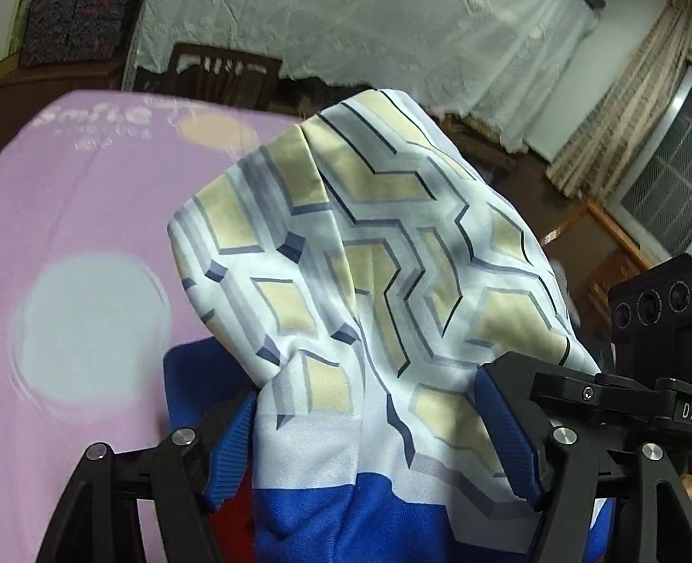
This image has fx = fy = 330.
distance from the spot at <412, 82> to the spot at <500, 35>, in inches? Just about 19.2 in.
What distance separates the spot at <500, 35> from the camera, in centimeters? Approximately 102.4 cm.
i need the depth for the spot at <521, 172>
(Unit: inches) Roughly 59.8 in.
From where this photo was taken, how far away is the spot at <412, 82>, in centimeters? I'd estimate 115.4 cm.
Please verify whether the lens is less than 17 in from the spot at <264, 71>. No.
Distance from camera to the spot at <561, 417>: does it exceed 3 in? Yes.
